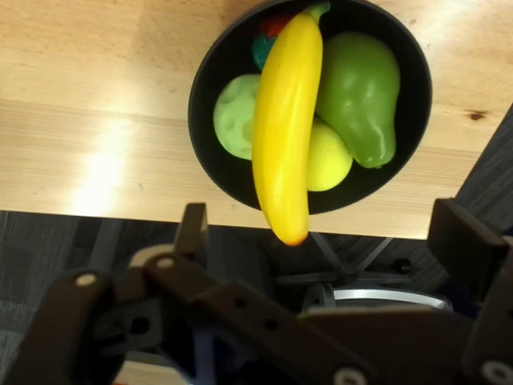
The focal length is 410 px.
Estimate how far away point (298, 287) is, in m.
1.64
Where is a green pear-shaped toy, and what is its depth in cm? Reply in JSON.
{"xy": [360, 94], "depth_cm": 26.7}
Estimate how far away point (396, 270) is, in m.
1.73
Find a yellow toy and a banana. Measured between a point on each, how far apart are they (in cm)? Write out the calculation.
Yellow toy: at (328, 159), depth ≈ 29.9 cm
Banana: at (284, 132), depth ≈ 23.7 cm
Difference in the image plane ≈ 3.6 cm
Depth difference = 29.9 - 23.7 = 6.2 cm
Total distance = √(difference in the image plane² + depth difference²) = √(3.6² + 6.2²) = 7.2 cm
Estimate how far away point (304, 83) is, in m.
0.23
